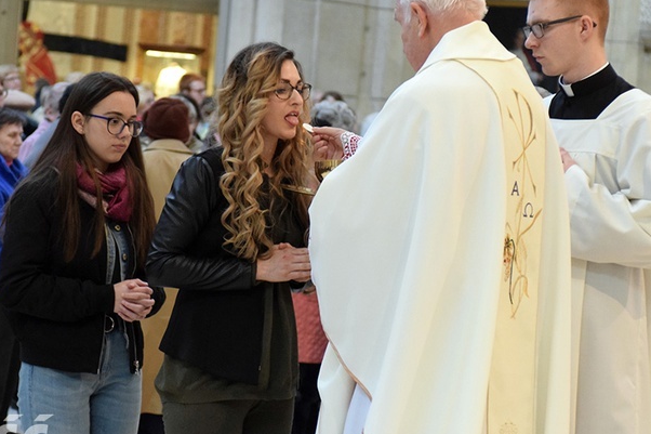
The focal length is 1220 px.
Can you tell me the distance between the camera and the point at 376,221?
3141 mm

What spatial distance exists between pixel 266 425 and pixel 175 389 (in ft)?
1.06

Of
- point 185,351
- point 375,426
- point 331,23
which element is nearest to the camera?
point 375,426

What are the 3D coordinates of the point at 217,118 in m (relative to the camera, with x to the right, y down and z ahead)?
(-0.35, -0.32, 3.90)

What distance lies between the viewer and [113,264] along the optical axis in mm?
3987

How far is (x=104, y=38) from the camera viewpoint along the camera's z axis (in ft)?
44.6

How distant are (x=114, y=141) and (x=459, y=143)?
4.41 feet

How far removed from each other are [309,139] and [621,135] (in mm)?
971

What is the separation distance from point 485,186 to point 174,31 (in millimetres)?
10724

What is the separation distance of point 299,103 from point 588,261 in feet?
3.35

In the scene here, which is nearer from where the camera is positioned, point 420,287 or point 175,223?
point 420,287

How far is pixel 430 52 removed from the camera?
332 cm

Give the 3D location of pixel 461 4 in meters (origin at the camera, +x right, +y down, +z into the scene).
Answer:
(0.36, -0.57, 3.28)

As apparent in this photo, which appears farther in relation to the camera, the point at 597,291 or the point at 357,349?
the point at 597,291

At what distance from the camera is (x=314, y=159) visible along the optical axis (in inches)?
153

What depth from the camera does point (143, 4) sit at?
1361cm

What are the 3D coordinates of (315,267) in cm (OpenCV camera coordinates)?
(-3, 13, 320)

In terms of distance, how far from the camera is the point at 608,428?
371 centimetres

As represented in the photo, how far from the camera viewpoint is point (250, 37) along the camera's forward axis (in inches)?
467

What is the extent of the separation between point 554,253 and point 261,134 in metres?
0.98

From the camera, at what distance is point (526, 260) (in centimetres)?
330

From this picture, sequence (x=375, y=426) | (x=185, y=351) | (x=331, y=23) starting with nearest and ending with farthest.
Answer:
1. (x=375, y=426)
2. (x=185, y=351)
3. (x=331, y=23)

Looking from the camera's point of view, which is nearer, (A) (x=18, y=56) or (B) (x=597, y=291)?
(B) (x=597, y=291)
